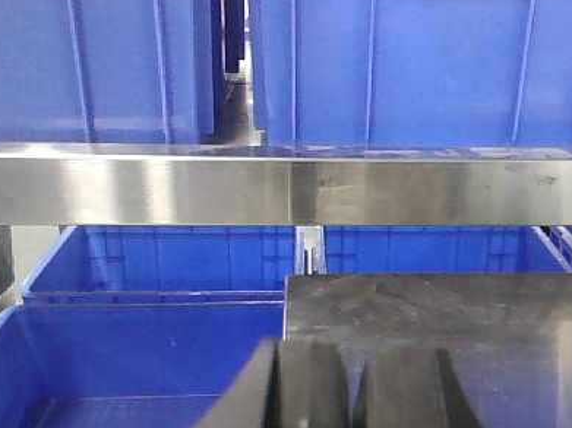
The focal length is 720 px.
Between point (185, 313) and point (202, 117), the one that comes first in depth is point (202, 117).
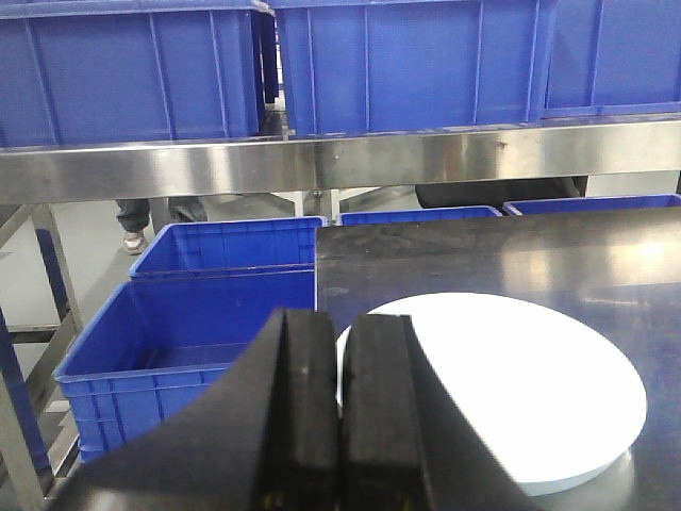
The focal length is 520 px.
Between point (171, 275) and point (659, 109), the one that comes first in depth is point (659, 109).
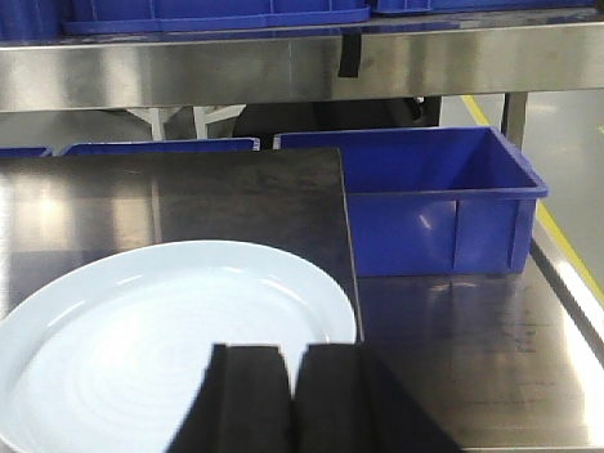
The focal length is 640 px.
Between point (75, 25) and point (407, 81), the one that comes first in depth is point (407, 81).
